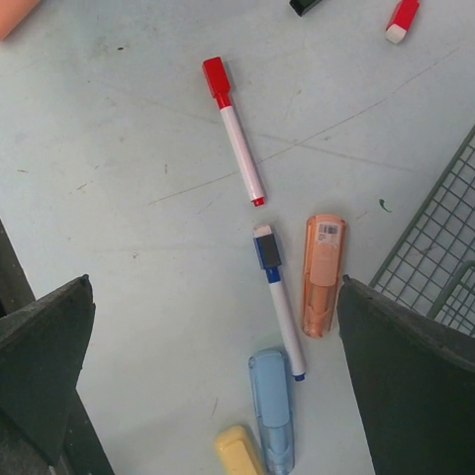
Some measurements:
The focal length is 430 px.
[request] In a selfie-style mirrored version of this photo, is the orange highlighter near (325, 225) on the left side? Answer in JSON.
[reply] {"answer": "yes"}
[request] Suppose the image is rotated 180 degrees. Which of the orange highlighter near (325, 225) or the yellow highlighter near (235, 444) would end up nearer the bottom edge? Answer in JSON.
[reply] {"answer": "the orange highlighter"}
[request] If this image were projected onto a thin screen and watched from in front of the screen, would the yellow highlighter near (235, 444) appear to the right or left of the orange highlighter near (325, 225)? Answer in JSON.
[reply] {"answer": "left"}
